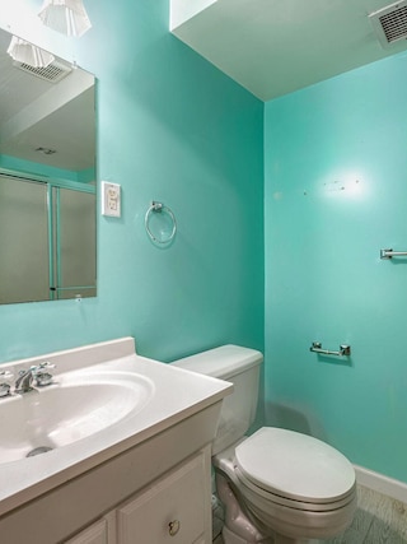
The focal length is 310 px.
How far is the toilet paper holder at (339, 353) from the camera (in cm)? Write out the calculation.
Endpoints: (309, 347), (351, 351)
Real size ≈ 22.8 cm
Size in pixels = √((351 − 309)² + (351 − 347)²) = 42 px
Depth = focal length × real size ÷ size in pixels = 310 × 22.8 ÷ 42 = 168.3 cm
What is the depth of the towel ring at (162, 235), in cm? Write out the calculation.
Endpoints: (160, 201), (160, 247)
Real size ≈ 19.2 cm
Size in pixels = 247 − 201 = 46 px
Depth = focal length × real size ÷ size in pixels = 310 × 19.2 ÷ 46 = 129.4 cm
